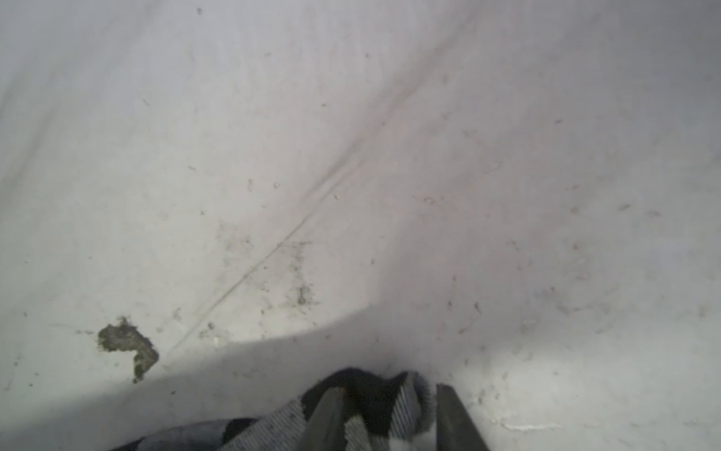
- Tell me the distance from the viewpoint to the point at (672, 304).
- about 91 millimeters
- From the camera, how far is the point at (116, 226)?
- about 145 millimeters
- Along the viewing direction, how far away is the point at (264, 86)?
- about 120 millimeters
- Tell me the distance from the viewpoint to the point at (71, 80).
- about 144 millimeters
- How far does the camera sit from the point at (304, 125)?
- about 118 millimeters
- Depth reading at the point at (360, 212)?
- about 115 millimeters
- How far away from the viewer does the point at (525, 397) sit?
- about 106 millimeters
